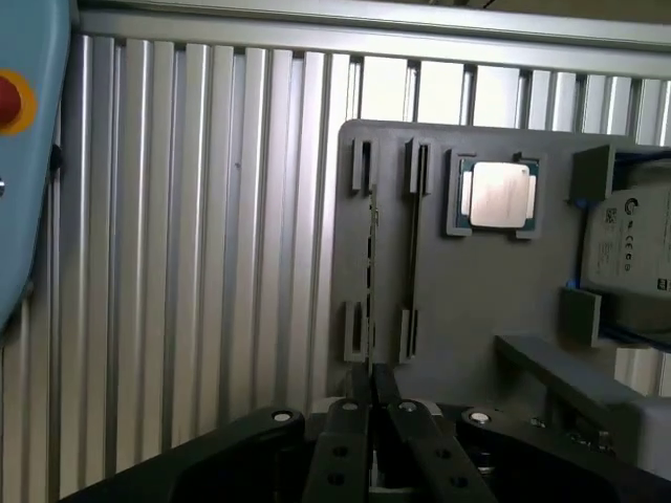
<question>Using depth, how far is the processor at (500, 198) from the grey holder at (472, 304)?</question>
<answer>Around 7.4 cm.</answer>
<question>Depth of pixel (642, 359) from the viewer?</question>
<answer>30.3 cm or so.</answer>
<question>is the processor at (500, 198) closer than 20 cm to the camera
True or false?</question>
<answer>false</answer>
